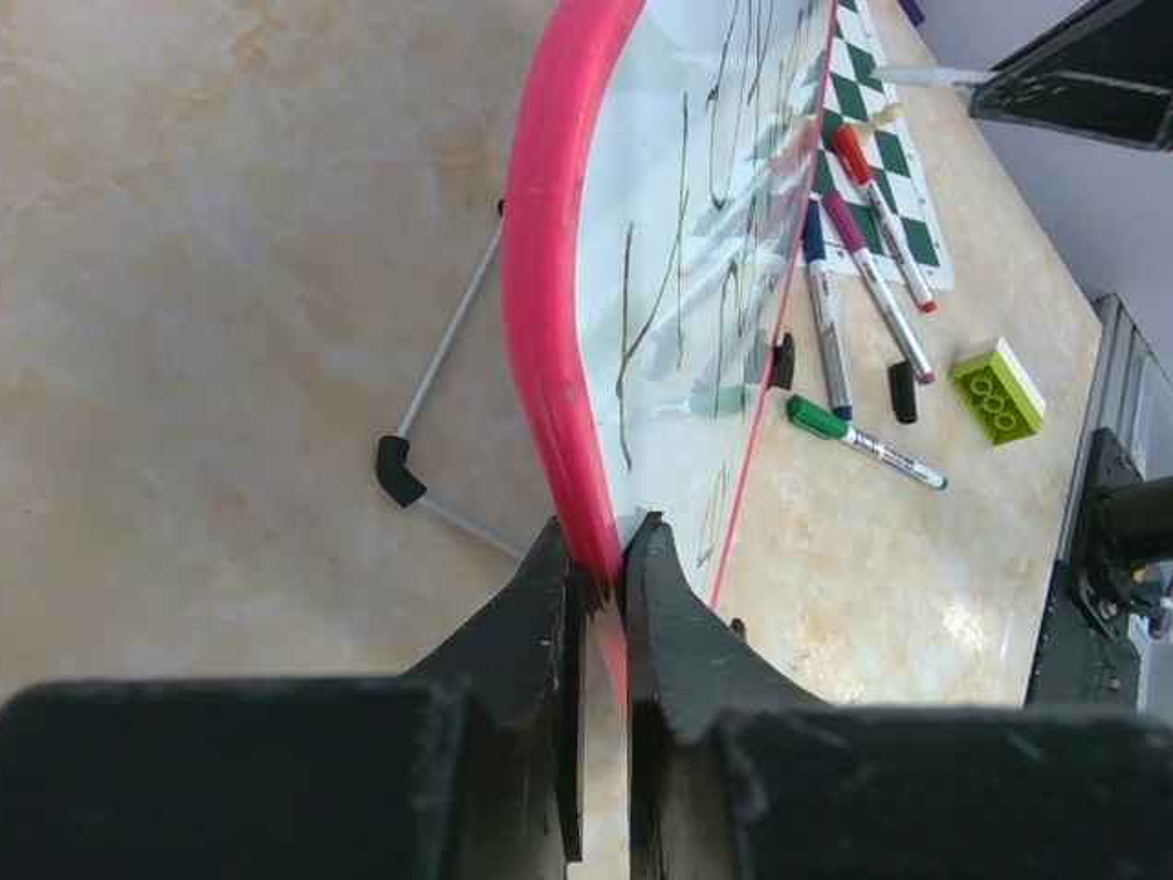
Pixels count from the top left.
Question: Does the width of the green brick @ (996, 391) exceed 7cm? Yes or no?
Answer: No

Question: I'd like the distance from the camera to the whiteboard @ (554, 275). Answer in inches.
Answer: I'd estimate 3.0in.

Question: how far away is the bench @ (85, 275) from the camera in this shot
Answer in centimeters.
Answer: Maybe 24.0cm.

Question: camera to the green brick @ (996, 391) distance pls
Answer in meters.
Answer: Roughly 0.545m.

